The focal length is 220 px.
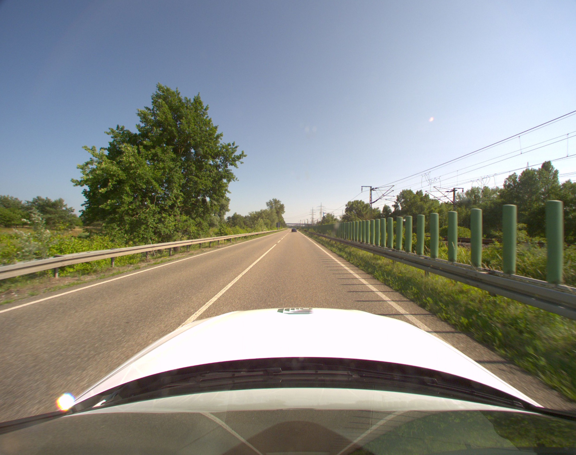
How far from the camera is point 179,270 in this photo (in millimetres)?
7579

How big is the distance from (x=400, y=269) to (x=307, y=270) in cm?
298

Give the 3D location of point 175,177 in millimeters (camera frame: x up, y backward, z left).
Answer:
(3351, -14955, 8124)

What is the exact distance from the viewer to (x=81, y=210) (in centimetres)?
1357

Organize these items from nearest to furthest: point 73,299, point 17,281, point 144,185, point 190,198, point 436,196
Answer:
point 73,299
point 17,281
point 144,185
point 190,198
point 436,196

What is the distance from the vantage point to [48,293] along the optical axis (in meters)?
5.04

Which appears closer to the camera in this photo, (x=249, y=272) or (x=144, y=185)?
(x=249, y=272)

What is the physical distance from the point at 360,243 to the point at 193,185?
14.3 metres

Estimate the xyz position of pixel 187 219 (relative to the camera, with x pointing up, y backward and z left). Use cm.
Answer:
(58, -1803, 878)

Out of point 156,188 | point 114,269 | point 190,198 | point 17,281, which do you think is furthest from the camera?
point 190,198

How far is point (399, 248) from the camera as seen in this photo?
7.79m

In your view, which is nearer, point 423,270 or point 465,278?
point 465,278

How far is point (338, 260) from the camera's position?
393 inches

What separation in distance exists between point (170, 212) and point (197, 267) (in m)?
9.69

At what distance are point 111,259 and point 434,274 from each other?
1132cm

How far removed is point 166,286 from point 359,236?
32.7ft

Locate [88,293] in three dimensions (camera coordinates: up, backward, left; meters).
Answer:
(-1.56, -5.05, 4.78)

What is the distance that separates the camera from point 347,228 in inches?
598

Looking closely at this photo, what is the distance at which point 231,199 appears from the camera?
2027 centimetres

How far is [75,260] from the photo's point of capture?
673 cm

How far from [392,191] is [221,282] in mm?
34665

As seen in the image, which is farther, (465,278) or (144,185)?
(144,185)

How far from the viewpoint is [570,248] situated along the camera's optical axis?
16.7 ft
